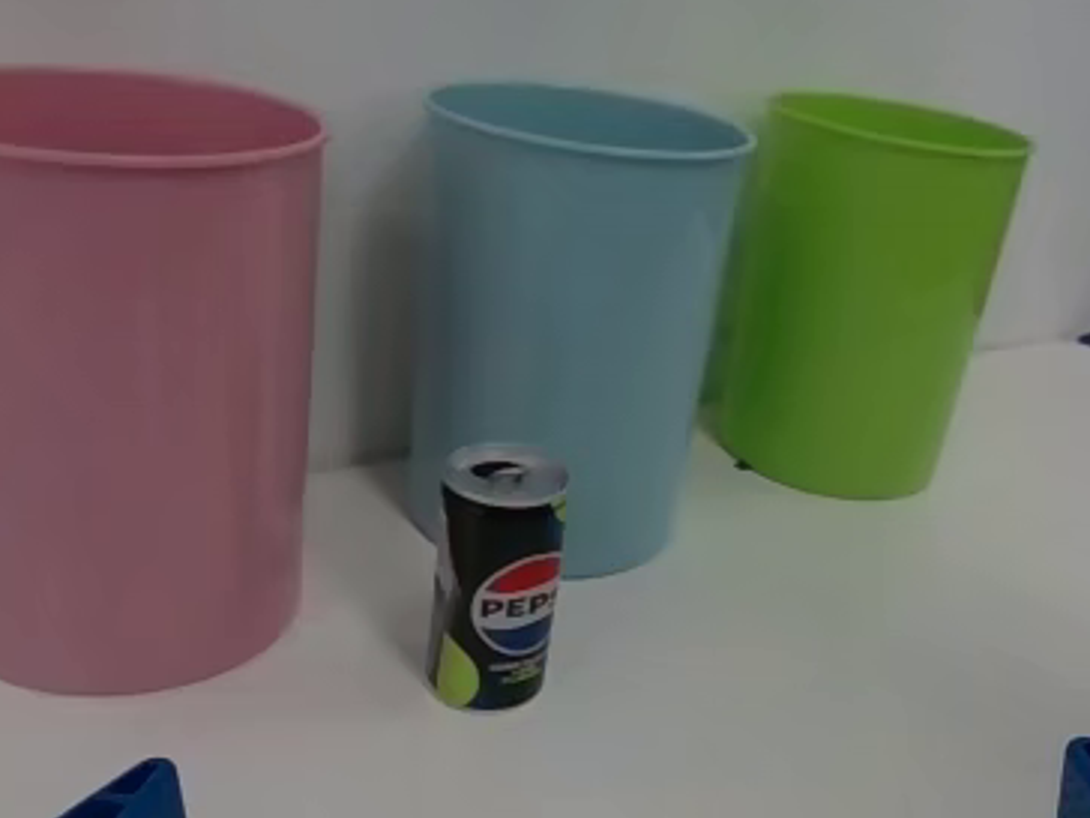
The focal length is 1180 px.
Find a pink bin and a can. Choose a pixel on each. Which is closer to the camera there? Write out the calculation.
Pink bin: at (103, 373), depth ≈ 41.6 cm
Can: at (501, 576), depth ≈ 47.0 cm
Comparison: 41.6 < 47.0
Answer: pink bin
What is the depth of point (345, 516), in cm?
63.8
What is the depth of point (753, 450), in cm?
75.2
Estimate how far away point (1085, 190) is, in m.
0.986
